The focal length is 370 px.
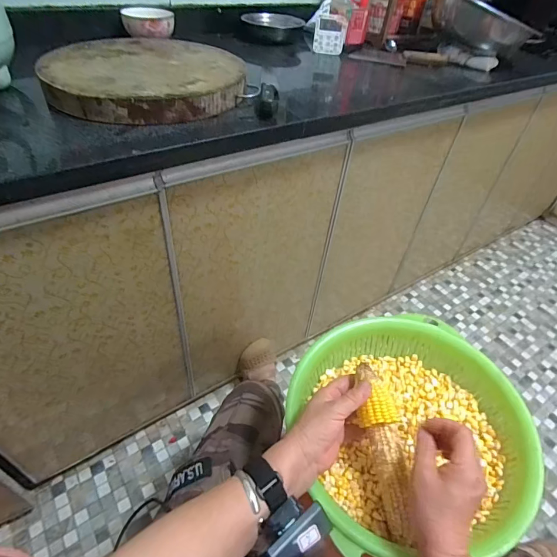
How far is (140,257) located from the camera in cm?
63.3

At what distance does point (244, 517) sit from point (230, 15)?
105.2cm

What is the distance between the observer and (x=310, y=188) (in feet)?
2.519

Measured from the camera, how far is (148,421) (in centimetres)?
103.8

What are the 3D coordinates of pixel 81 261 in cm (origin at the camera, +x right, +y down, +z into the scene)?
(-30.7, -2.6, 57.8)

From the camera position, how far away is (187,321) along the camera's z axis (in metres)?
0.821

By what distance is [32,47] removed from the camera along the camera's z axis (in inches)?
28.83

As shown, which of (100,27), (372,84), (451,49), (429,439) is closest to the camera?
(429,439)

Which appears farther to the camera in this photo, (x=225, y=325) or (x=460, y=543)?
(x=225, y=325)

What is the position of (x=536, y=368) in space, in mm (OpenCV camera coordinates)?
(879, 307, 1256)

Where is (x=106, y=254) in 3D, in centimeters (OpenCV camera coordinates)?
(-27.6, -3.8, 59.5)

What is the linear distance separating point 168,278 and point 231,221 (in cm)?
16.2

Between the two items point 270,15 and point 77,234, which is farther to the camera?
point 270,15

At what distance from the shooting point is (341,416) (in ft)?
1.397

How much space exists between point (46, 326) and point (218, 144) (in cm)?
41.2

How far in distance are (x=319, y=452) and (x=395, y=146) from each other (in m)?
0.686

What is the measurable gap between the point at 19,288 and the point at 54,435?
0.563m

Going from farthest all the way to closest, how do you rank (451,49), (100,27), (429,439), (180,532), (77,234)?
(451,49)
(100,27)
(77,234)
(429,439)
(180,532)

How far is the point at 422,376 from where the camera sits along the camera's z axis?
1.890 ft

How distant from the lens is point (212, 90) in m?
0.564

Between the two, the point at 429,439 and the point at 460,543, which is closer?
the point at 460,543

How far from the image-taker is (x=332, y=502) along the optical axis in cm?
43.0

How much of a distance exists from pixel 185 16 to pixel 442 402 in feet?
3.208
